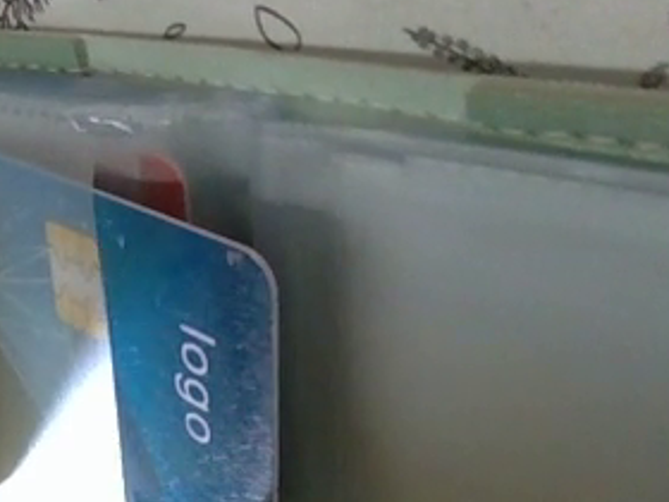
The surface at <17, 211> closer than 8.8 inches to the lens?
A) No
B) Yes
B) Yes
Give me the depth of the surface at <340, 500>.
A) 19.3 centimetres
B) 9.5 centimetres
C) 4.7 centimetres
B) 9.5 centimetres
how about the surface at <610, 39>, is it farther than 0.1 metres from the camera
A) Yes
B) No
B) No
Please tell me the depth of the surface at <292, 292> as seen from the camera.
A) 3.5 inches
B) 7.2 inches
A) 3.5 inches
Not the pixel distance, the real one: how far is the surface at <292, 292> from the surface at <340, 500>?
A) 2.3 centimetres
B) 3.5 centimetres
A) 2.3 centimetres
